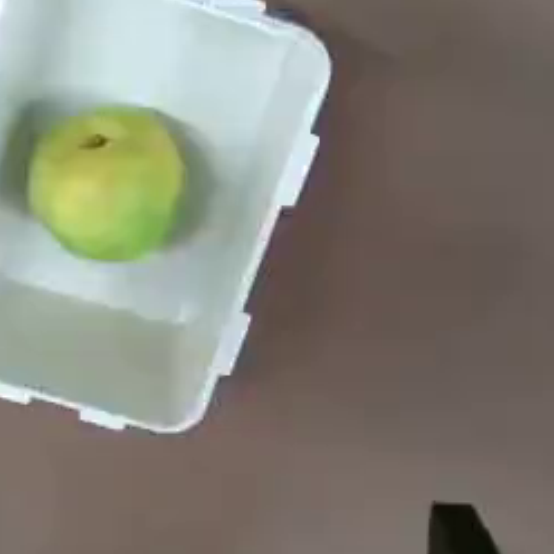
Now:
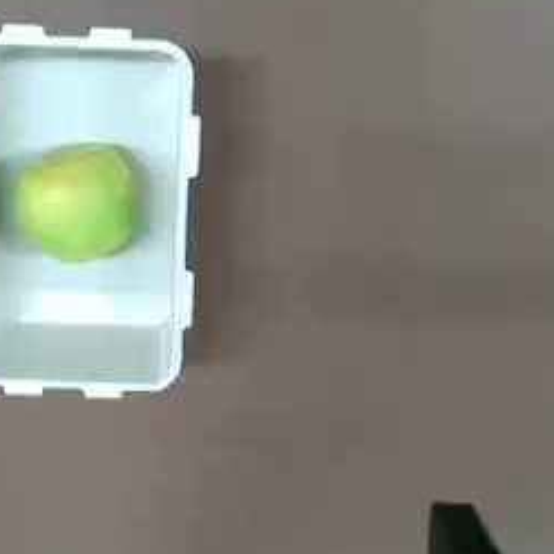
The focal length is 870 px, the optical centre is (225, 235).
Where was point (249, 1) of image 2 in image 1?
out of view
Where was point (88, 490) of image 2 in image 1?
[44, 477]
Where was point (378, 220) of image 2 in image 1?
[467, 280]
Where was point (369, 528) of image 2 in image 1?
out of view
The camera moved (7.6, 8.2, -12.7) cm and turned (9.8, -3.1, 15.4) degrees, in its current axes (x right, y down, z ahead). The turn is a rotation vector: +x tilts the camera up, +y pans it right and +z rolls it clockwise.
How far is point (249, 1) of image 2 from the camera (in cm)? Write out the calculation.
Same point in image 1: out of view, so can't triangulate
Depth by eye ≈ 60.1 cm
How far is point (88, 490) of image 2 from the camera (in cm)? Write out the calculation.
Same point in image 1: (44, 477)
Lens distortion: small
With the camera's turn undone = (44, 477) rotated by (-9.8, 3.1, -15.4) degrees = (177, 679)
Shift in y = 679 - 490 = 189 px
Pixels from centre = 679 - 235 = 444 px
Depth = (focal length · move down - pixels from centre · move ahead) / shift = (870 · 8.2 - 444 · (-12.7)) / 189 = (7134 - (-5638.8)) / 189 = 12772.8 / 189 = 67.6 cm
